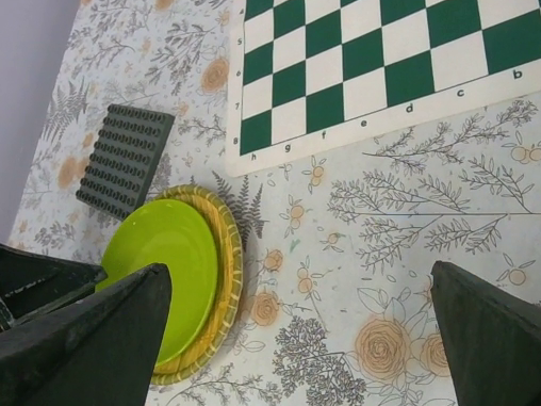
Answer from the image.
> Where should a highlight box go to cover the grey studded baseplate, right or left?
left
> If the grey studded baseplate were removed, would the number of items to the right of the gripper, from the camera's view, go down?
no
